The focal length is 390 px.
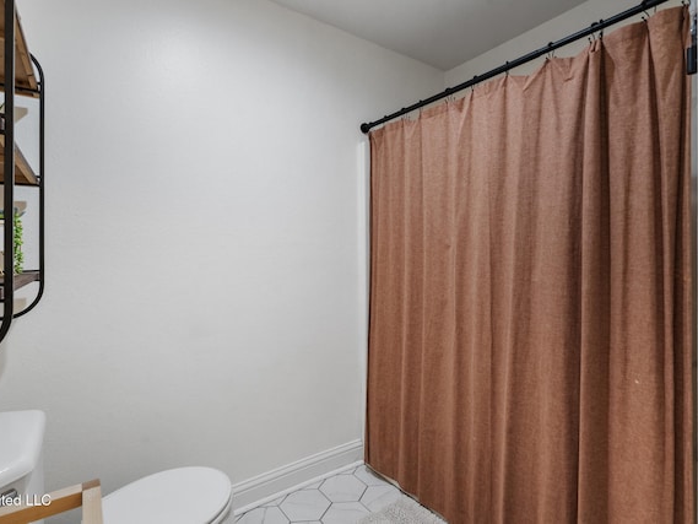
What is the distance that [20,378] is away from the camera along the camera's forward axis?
1346 millimetres

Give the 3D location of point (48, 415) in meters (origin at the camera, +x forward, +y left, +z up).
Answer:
(1.39, 1.12, -0.57)

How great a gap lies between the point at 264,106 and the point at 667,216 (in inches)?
64.7

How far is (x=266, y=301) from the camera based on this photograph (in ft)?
6.25

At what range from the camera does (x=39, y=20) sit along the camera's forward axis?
135 centimetres

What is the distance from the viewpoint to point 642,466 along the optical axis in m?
1.16

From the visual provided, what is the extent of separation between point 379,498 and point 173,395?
113 centimetres

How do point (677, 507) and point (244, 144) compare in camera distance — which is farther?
point (244, 144)

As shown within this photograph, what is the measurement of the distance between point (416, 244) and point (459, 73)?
1.36 m

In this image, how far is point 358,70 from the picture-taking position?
222cm

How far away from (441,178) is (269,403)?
1.38 metres

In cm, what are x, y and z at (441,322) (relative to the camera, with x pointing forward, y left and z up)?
(182, -43, -28)

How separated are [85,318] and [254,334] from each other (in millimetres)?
706

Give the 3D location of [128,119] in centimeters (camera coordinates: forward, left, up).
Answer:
(153, 90, 58)

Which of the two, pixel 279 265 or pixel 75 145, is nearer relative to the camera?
pixel 75 145

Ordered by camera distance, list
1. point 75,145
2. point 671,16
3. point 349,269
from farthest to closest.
1. point 349,269
2. point 75,145
3. point 671,16

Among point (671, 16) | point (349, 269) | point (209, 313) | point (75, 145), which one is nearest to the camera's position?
point (671, 16)

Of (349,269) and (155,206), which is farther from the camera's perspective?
(349,269)

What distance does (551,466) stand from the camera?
1.37 m

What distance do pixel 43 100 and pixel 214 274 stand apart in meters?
0.87

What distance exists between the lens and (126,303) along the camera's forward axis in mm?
1539

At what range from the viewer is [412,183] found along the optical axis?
77.4 inches

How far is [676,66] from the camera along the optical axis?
1.11 metres
